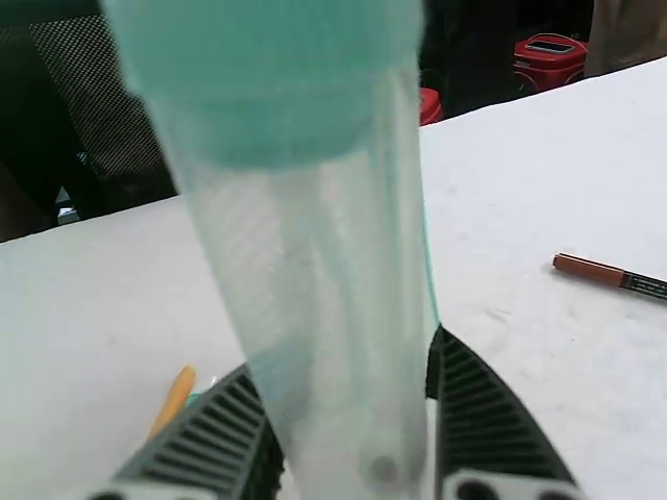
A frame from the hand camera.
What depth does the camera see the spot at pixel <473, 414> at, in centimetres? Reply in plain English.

From the viewpoint of this photo, the spot at pixel <473, 414> is 11.7 cm away.

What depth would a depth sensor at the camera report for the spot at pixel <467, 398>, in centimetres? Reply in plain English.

The estimated depth of the spot at pixel <467, 398> from the camera is 12.3 cm.

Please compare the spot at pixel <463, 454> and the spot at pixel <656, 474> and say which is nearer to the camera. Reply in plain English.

Of the spot at pixel <463, 454> and the spot at pixel <656, 474>, the shallower in depth is the spot at pixel <463, 454>.

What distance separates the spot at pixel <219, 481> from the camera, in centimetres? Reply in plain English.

The image puts the spot at pixel <219, 481> at a depth of 10.4 cm.

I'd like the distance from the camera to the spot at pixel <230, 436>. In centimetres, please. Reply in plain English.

The depth of the spot at pixel <230, 436> is 11.6 cm.

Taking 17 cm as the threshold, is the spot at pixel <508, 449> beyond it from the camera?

no

